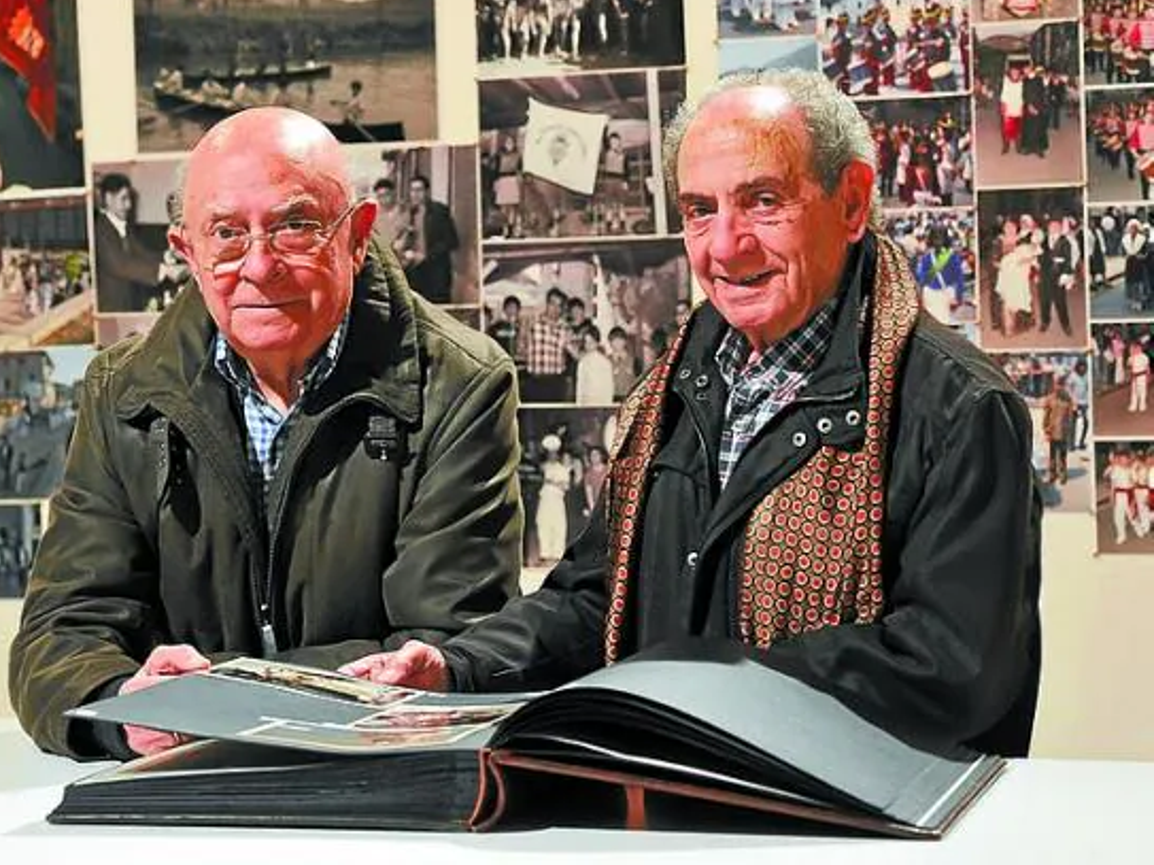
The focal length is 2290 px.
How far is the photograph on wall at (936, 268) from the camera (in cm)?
407.8
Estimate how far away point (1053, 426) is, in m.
4.039
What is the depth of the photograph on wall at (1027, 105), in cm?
402.3
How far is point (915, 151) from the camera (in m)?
4.074
